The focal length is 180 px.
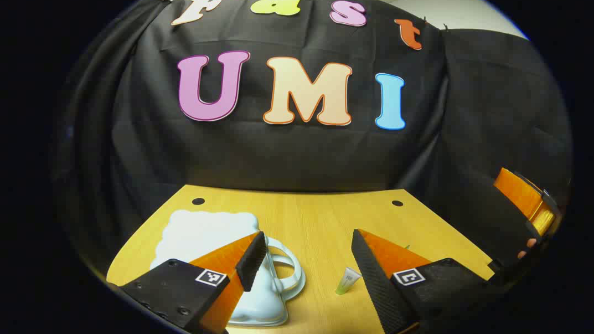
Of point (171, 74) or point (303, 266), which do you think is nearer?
point (303, 266)

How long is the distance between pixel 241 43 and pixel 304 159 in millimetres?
617

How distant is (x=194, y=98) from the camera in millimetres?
567

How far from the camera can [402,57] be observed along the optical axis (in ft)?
1.932

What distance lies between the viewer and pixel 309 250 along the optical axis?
1.523ft

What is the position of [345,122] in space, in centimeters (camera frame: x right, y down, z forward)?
(19.6, -20.4, 67.7)

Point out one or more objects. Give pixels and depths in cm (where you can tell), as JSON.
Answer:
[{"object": "glossy pale-blue hard plastic suitcase", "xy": [204, 239]}, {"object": "yellow wood-grain counter", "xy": [315, 223], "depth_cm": 59.1}]

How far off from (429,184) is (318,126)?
0.789 m

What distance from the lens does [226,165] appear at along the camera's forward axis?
28.32 inches

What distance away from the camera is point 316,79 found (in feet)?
1.980

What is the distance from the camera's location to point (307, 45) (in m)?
0.547

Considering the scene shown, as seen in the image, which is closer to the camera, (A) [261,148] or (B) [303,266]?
(B) [303,266]

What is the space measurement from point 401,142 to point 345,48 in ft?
1.819

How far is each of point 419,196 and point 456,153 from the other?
378 mm

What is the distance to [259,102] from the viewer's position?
2.035 ft

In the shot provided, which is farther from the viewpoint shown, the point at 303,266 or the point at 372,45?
the point at 372,45

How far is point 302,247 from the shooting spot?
1.551 ft

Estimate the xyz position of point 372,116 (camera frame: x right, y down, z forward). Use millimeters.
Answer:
(325, -248, 684)
